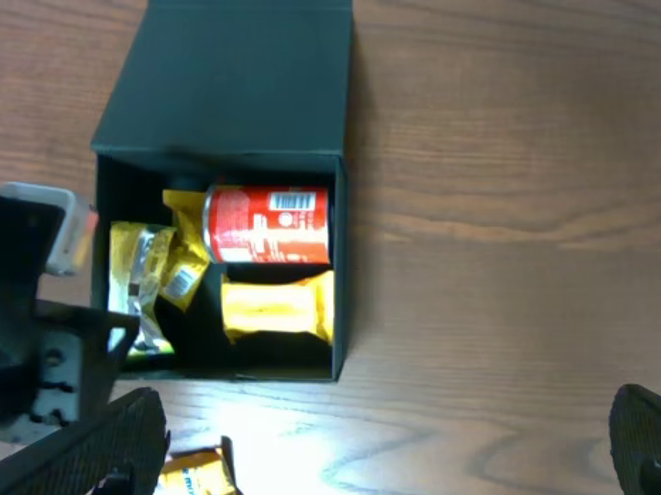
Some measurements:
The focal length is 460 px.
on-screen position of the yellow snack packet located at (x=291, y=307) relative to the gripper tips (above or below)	above
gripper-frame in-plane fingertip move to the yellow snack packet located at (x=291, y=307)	7.9 centimetres to the left and 13.8 centimetres down
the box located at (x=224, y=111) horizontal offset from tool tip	13.1 centimetres to the left
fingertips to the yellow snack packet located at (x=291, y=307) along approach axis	27.3 centimetres
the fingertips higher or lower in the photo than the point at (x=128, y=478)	higher
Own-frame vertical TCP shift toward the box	up
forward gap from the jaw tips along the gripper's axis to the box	32.2 centimetres
